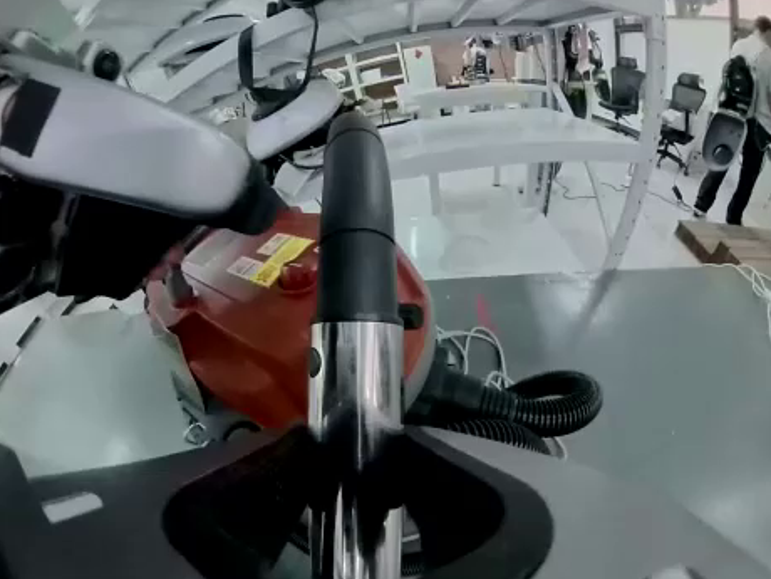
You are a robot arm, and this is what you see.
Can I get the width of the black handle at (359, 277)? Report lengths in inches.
I'd estimate 1.1in.

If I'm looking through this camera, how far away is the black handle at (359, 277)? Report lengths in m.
Approximately 0.093m.

